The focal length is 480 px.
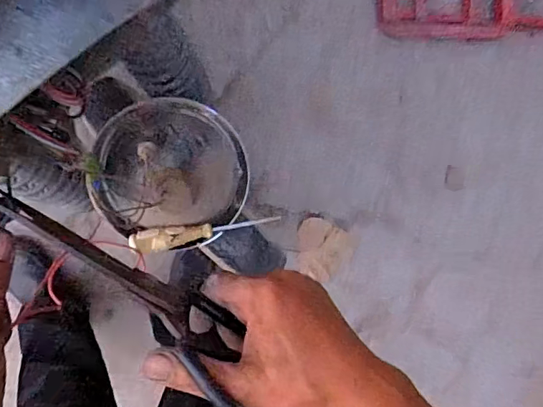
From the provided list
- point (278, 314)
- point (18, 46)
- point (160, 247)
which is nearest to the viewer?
point (18, 46)

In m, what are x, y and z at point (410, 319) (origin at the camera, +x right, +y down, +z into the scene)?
(0.364, 0.306, 1.252)

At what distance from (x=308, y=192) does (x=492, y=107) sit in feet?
1.915

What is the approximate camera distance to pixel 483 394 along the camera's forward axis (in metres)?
1.320

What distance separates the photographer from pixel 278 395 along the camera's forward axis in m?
0.268

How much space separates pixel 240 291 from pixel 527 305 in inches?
47.85

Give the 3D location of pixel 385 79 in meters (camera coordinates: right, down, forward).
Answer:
(0.270, -0.294, 1.125)

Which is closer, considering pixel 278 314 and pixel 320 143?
pixel 278 314

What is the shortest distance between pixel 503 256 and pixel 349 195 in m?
0.456

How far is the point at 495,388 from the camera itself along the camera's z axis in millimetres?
1316

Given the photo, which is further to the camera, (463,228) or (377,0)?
(463,228)

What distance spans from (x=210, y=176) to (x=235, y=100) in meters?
0.562

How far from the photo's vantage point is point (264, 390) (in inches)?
10.59

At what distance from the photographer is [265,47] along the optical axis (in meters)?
1.076

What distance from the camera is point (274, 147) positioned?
111.3 cm

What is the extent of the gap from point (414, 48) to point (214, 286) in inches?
39.35

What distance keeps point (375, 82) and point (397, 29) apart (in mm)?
137

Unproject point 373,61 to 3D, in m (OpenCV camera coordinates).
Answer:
(0.239, -0.333, 1.115)

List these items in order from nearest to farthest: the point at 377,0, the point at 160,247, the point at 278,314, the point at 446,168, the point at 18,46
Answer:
the point at 18,46, the point at 278,314, the point at 160,247, the point at 377,0, the point at 446,168

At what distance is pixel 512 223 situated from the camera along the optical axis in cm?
123.5

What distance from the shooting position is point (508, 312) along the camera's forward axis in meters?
1.274

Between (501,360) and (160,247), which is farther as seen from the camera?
(501,360)

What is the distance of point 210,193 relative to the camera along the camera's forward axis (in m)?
0.571
